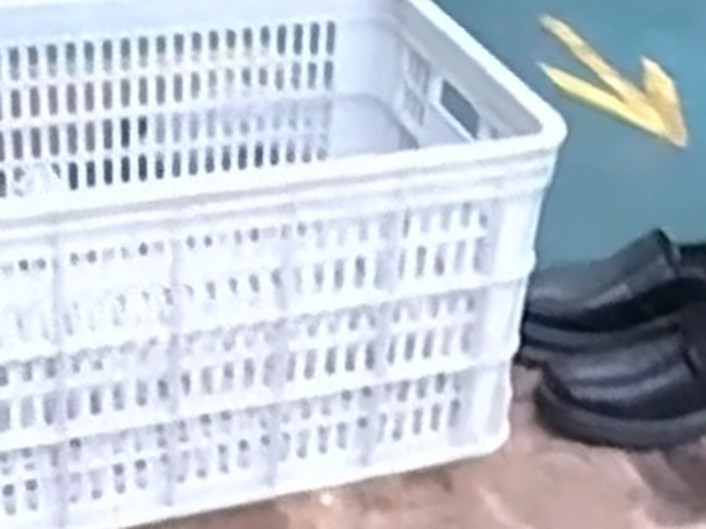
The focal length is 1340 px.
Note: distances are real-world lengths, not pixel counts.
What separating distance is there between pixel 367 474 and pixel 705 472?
28.0 cm

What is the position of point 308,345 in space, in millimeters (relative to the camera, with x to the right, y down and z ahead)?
(-33, 60, 997)

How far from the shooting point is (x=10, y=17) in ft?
3.601

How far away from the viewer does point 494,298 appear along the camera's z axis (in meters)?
1.033

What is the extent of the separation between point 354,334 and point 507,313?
12.5 centimetres

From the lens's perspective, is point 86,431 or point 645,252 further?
point 645,252

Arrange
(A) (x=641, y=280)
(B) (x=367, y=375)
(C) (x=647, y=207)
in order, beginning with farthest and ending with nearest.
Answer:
(C) (x=647, y=207), (A) (x=641, y=280), (B) (x=367, y=375)

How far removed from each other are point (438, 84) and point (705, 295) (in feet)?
0.923

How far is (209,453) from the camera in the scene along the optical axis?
39.99 inches

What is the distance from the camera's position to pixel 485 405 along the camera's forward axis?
3.574 ft

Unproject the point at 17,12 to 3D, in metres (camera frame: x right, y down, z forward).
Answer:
(-0.278, -0.209, 1.096)

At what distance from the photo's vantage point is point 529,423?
3.762 feet

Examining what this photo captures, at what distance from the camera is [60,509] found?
985 millimetres

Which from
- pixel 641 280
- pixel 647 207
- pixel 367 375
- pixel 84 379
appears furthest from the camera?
pixel 647 207

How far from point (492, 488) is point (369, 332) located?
17.3 centimetres

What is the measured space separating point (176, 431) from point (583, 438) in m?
0.352

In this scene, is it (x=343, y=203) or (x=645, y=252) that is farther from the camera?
(x=645, y=252)

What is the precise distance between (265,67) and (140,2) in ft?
0.428

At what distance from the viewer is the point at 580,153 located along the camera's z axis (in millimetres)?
2893

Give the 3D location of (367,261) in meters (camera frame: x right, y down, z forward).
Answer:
(0.011, -0.002, 0.973)

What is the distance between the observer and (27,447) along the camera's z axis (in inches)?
37.29

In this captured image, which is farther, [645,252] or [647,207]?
[647,207]

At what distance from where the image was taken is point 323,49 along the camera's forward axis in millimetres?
1215
